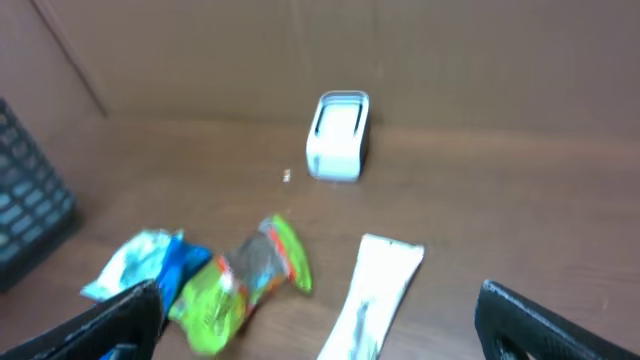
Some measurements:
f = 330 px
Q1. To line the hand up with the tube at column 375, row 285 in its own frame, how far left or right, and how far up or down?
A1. 6.1 cm right and 17.6 cm down

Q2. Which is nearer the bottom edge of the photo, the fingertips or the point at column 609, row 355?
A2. the point at column 609, row 355

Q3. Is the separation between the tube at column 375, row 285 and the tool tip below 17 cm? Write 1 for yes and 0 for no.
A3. 0

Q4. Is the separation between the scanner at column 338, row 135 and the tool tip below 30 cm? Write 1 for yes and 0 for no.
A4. 0

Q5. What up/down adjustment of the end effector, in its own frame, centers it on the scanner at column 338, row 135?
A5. 8.1 cm down

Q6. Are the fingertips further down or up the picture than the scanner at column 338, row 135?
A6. down

